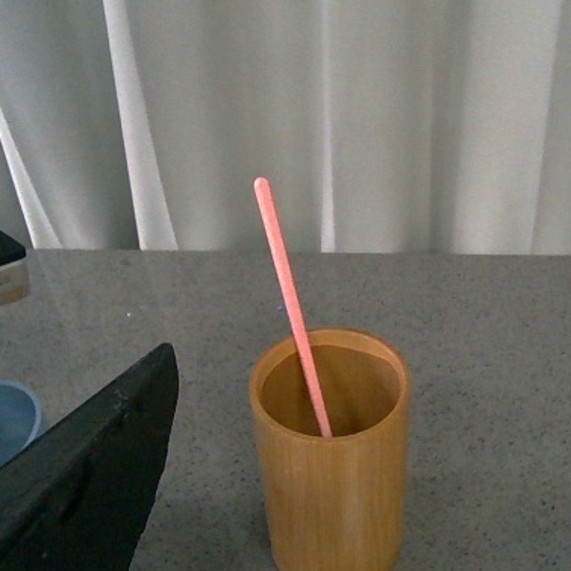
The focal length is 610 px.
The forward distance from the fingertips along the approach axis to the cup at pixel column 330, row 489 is 11 cm.
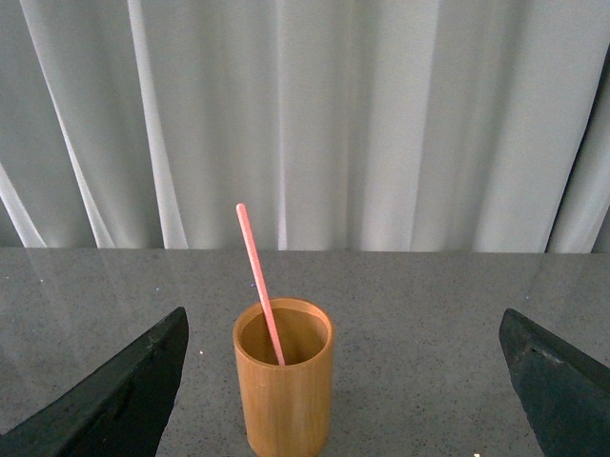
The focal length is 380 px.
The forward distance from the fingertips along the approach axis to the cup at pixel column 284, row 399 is 11 cm.
